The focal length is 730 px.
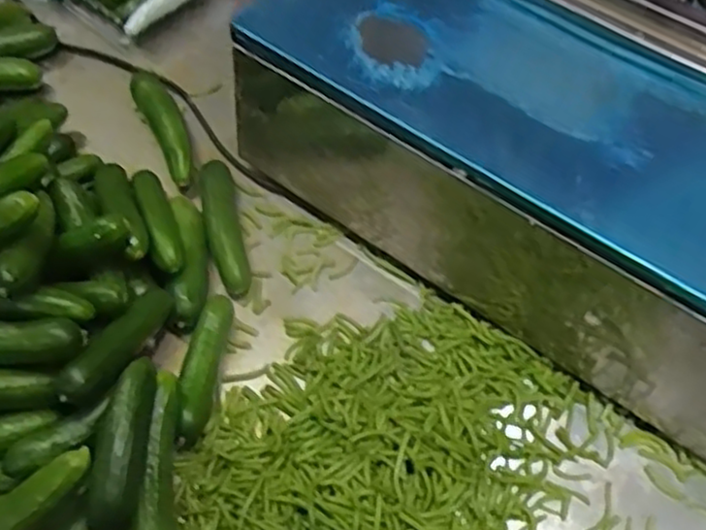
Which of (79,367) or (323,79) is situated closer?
(79,367)

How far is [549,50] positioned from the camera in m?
0.586

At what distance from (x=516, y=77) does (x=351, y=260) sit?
0.212 m

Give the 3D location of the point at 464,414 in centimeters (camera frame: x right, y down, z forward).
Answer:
(8.6, 11.9, 58.5)

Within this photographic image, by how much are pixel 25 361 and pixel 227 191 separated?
0.243 meters

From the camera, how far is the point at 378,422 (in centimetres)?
56.9

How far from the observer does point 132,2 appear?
30.02 inches

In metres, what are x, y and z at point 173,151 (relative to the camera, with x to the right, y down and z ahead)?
(-0.173, -0.108, 0.684)

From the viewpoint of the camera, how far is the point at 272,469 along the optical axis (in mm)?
533

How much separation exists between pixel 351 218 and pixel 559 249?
0.604 feet

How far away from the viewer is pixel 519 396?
0.603m

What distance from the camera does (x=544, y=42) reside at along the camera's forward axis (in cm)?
59.1

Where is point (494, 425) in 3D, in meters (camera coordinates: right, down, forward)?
(0.110, 0.128, 0.587)

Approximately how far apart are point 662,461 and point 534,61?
0.325m

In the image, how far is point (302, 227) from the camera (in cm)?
68.0

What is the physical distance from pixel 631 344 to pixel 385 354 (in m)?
0.208

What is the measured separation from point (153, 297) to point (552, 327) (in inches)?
13.17

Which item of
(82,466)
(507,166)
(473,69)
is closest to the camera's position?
(82,466)

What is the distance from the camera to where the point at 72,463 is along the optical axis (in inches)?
18.16

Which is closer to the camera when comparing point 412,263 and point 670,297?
point 670,297

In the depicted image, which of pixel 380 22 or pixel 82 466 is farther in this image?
pixel 380 22

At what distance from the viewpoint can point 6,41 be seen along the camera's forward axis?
719 millimetres

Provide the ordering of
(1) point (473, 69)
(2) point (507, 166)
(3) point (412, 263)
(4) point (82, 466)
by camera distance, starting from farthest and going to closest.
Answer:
(3) point (412, 263) > (1) point (473, 69) > (2) point (507, 166) > (4) point (82, 466)
